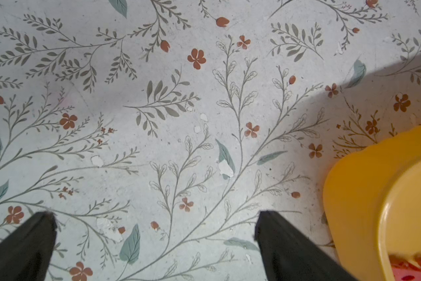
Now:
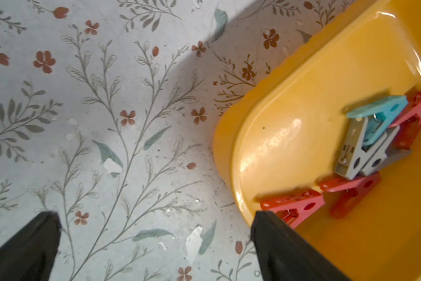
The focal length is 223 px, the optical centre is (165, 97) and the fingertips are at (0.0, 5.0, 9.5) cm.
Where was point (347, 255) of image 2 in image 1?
out of view
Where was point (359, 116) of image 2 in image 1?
out of view
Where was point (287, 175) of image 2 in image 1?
[392, 240]
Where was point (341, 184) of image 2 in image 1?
out of view
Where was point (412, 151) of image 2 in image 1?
out of view
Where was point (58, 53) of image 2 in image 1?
[210, 55]
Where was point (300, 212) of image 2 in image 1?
[398, 280]
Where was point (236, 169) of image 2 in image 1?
[379, 220]
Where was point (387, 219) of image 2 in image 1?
out of view
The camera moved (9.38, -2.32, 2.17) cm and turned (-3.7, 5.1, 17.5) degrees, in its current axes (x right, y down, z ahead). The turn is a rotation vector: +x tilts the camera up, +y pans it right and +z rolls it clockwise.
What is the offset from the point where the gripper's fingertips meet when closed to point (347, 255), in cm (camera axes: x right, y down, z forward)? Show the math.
Match in image 1: out of view, so can't triangulate
Depth by eye ≈ 18.9 cm
Right of the camera ≈ 15.5 cm
Down from the camera ≈ 12.6 cm
Offset = (right, down, depth) - fingertips = (15.5, 12.6, 18.9) - (0.0, 5.0, 9.5) = (15.5, 7.6, 9.4) cm
Would the fingertips close on that exact spot? no
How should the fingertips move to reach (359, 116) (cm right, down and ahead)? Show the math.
Match in image 1: out of view, so can't triangulate
Depth by eye ≈ 19.3 cm
Right of the camera ≈ 16.9 cm
Down from the camera ≈ 1.5 cm
Offset = (right, down, depth) - fingertips = (16.9, 1.5, 19.3) - (0.0, 5.0, 9.5) = (16.9, -3.5, 9.8) cm
Would the fingertips close on that exact spot? no
